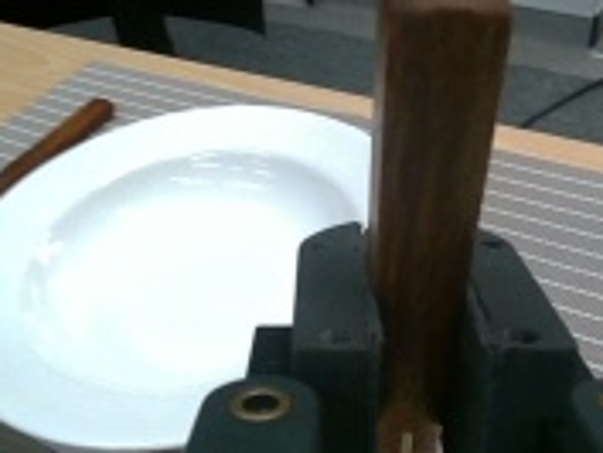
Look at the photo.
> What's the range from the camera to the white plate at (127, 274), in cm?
I'd say 35.2 centimeters.
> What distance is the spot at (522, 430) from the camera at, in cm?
Depth: 7.5 centimeters.
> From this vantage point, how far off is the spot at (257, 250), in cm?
35.4 centimeters or so.
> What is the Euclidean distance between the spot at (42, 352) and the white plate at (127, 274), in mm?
The distance is about 60 millimeters.
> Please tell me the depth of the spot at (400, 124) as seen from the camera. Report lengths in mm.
About 72 millimeters.
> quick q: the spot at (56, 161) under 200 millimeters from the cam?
no
